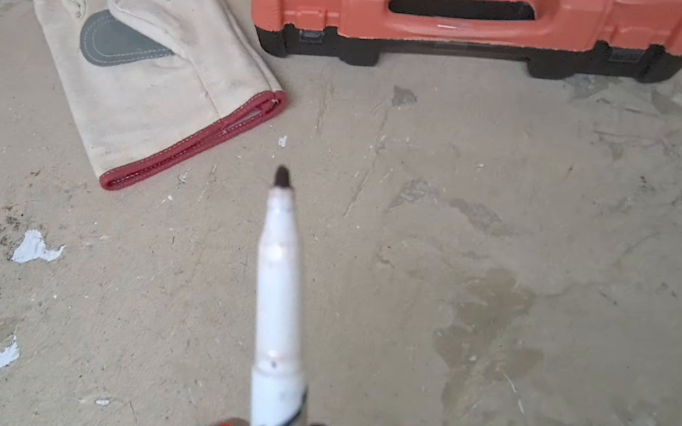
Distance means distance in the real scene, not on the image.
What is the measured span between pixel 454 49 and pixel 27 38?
1.076 ft

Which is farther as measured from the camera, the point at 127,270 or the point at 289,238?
the point at 127,270

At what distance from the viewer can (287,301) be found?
8.8 centimetres

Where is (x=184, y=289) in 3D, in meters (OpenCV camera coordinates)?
(-0.086, 0.039, 0.238)

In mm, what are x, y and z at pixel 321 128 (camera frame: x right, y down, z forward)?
(-15, -51, 295)

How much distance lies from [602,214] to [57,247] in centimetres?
30.6

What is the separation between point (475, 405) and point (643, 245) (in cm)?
12.2

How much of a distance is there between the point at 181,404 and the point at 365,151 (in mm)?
169

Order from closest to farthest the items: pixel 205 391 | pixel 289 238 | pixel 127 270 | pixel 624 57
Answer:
pixel 289 238 < pixel 205 391 < pixel 127 270 < pixel 624 57

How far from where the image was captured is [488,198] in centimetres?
27.5

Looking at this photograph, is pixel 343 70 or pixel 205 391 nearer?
pixel 205 391

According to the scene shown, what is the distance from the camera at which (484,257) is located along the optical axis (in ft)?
0.843

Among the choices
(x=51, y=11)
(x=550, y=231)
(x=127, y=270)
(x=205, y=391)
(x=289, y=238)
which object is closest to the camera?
(x=289, y=238)

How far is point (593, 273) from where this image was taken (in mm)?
255

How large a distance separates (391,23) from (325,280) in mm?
152

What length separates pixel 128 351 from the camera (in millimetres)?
221

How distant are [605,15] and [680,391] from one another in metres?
0.179

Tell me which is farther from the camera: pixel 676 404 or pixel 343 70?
pixel 343 70

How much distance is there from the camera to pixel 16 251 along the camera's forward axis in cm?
24.2

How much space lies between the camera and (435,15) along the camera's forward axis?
30.2cm

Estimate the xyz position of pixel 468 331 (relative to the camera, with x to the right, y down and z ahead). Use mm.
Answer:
(59, 54, 237)

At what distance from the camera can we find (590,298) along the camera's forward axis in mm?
248

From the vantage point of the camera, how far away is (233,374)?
0.721ft
